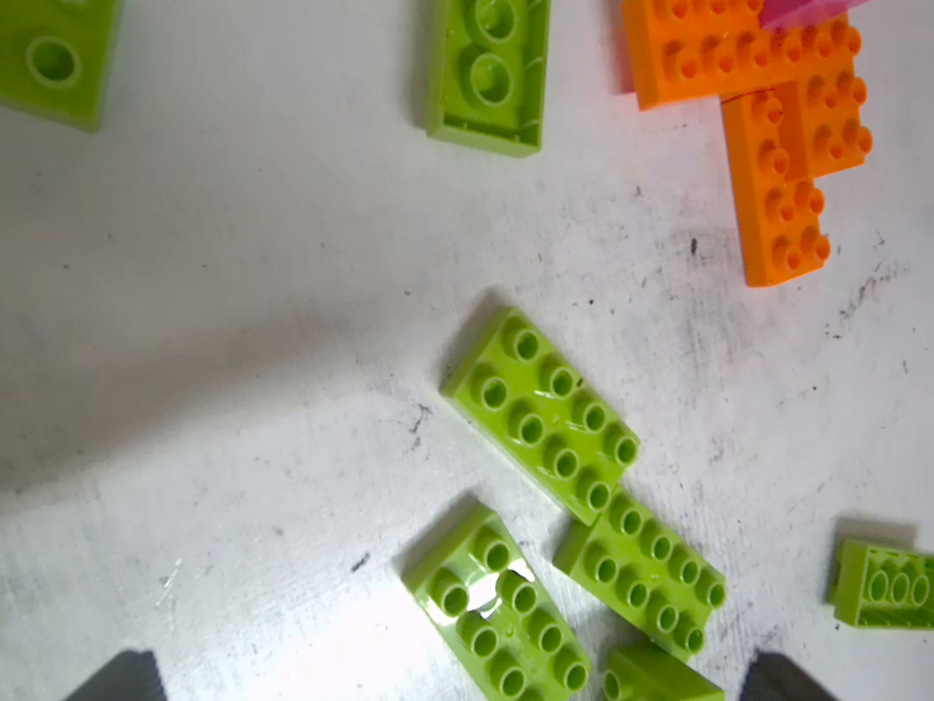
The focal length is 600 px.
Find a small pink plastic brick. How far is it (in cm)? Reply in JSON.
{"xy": [796, 1], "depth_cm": 18.7}
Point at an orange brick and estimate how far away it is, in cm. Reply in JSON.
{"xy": [778, 201], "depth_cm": 20.8}
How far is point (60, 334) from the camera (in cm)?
13.1
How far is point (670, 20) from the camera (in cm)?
17.9
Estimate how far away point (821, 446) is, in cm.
24.4
